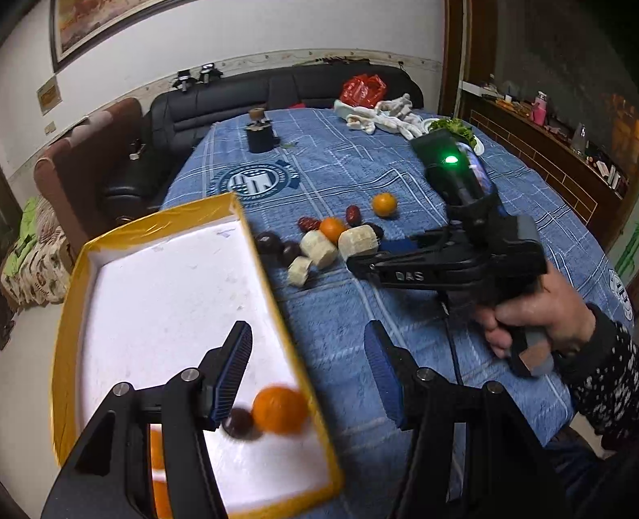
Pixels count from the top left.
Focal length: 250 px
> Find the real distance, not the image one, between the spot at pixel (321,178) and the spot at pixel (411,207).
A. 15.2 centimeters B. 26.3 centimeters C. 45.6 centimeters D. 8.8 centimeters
A. 15.2 centimeters
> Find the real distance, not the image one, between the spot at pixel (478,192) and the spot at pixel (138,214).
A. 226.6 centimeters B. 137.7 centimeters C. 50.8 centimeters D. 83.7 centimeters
B. 137.7 centimeters
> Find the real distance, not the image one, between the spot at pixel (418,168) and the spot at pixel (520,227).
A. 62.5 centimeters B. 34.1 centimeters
B. 34.1 centimeters
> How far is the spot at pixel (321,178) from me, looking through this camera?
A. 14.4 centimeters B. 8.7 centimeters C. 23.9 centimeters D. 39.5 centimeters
D. 39.5 centimeters
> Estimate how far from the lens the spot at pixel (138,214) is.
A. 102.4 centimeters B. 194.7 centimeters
A. 102.4 centimeters
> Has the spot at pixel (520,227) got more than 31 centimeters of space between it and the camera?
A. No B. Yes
A. No
